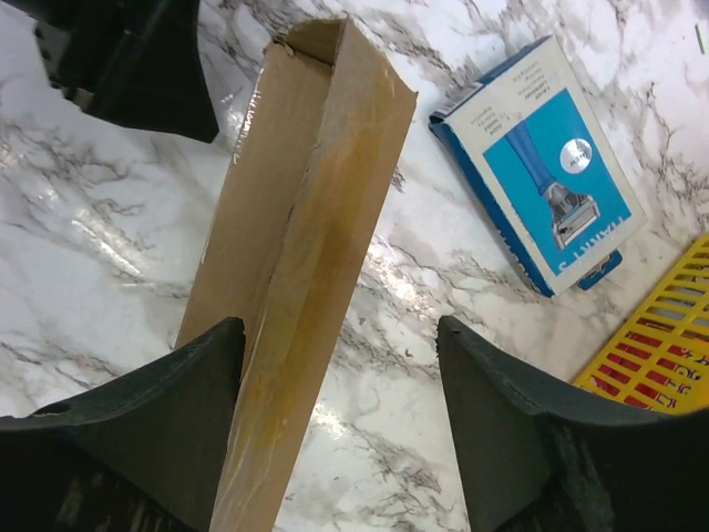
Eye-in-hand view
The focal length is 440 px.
(1) Please determine whether point column 660, row 85 is closer to the camera than point column 470, row 481. Yes or no?
Solution: No.
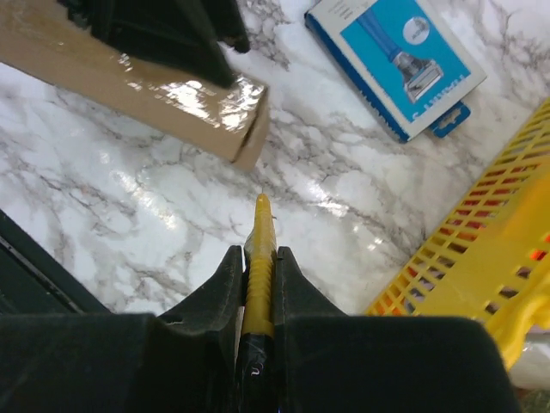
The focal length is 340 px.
(2) Please determine whether point column 112, row 83 is closer to the camera than point column 466, row 180. Yes or no?
Solution: Yes.
